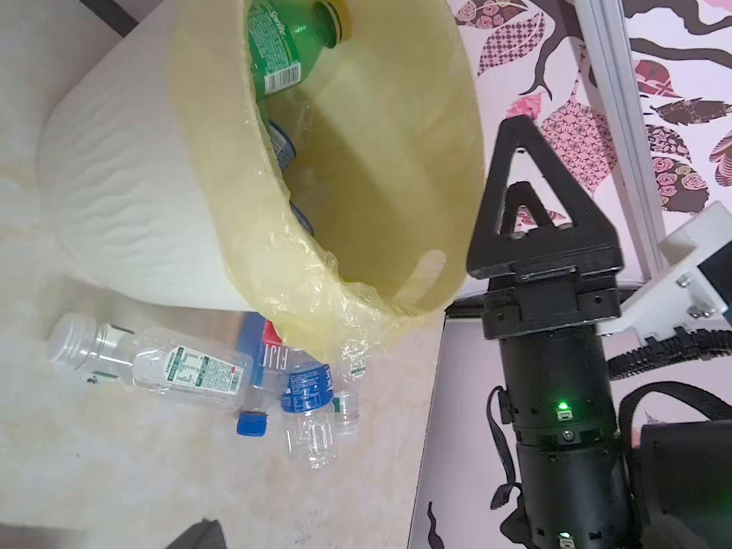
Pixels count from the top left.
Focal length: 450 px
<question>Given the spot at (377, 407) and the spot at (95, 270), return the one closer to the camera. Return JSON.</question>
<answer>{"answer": "spot at (95, 270)"}</answer>
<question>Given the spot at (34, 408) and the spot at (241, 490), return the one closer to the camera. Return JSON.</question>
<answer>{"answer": "spot at (34, 408)"}</answer>
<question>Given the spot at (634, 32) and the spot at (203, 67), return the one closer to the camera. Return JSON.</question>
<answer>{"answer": "spot at (203, 67)"}</answer>
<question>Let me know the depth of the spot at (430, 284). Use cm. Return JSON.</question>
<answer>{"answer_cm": 37}</answer>
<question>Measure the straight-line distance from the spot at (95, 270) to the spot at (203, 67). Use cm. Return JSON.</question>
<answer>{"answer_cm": 27}</answer>
